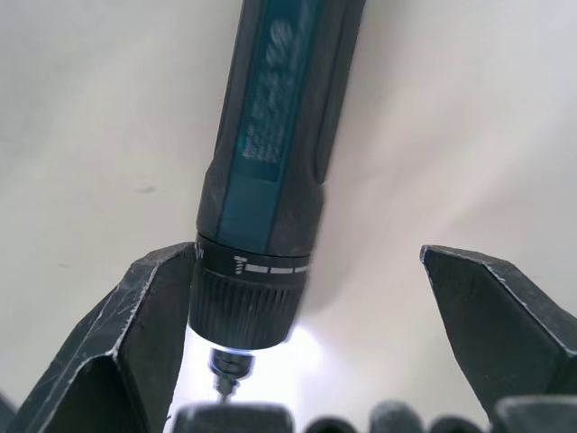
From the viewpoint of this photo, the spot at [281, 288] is 102 mm away.
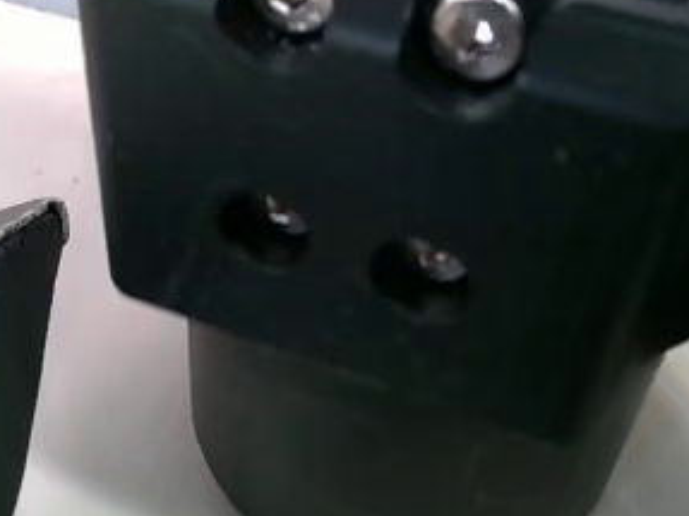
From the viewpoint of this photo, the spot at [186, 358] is 116 mm away.
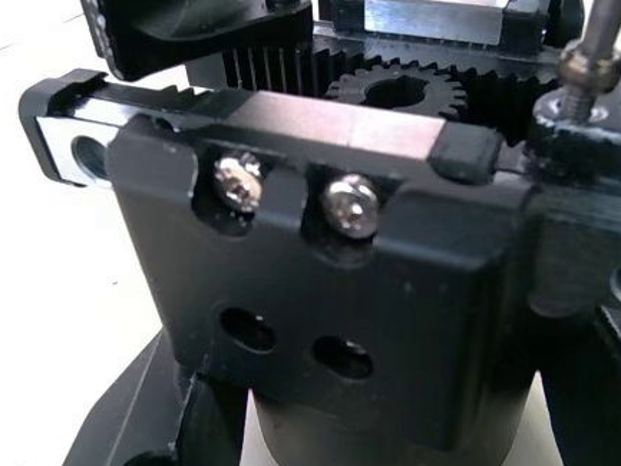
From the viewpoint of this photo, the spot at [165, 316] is 59 mm away.
